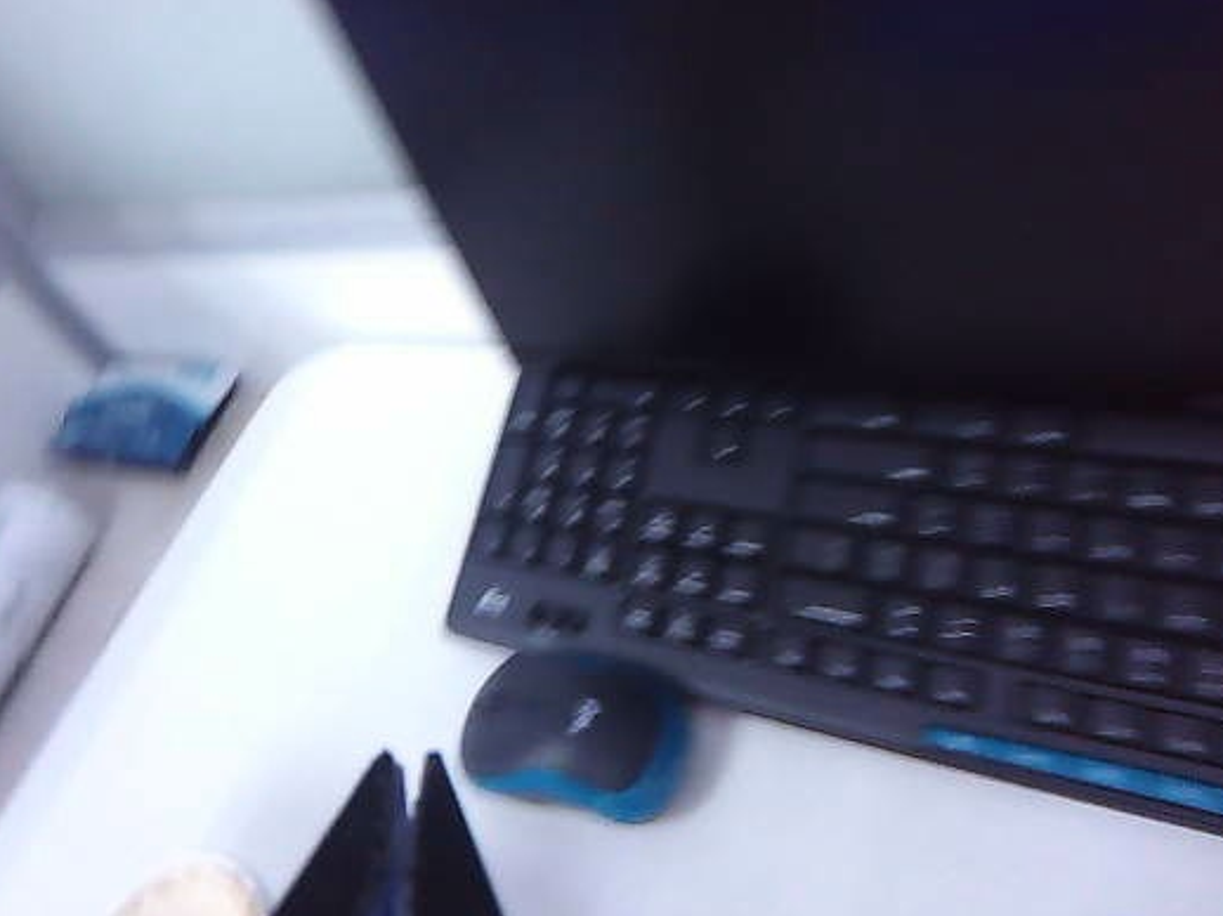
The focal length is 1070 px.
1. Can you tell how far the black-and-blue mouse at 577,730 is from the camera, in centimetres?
40.6
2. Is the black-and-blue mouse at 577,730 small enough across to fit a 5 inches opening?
yes
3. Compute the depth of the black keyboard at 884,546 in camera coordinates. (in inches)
15.8
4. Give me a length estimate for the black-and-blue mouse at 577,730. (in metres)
0.090
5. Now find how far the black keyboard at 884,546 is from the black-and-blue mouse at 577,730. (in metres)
0.134
